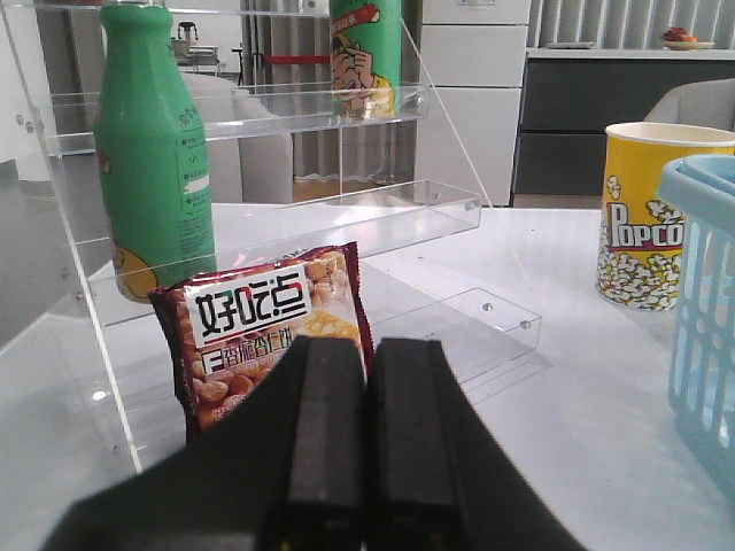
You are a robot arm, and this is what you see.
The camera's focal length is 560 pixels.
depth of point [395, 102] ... 21 inches
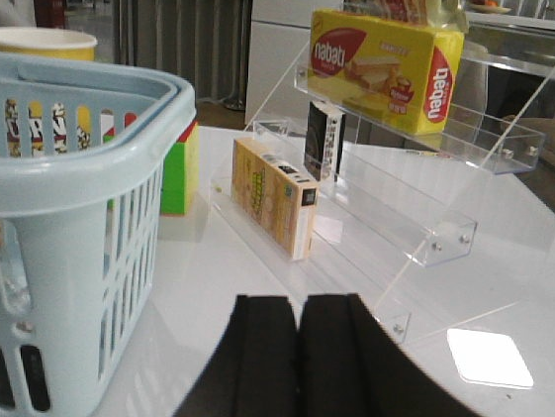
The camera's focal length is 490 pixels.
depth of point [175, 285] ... 18 inches
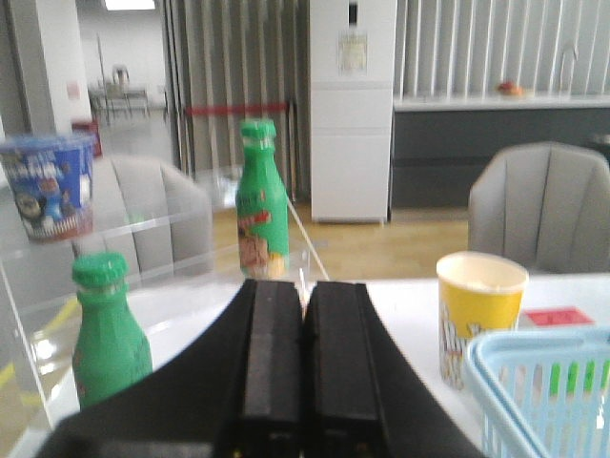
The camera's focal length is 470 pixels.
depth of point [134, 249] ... 54 inches
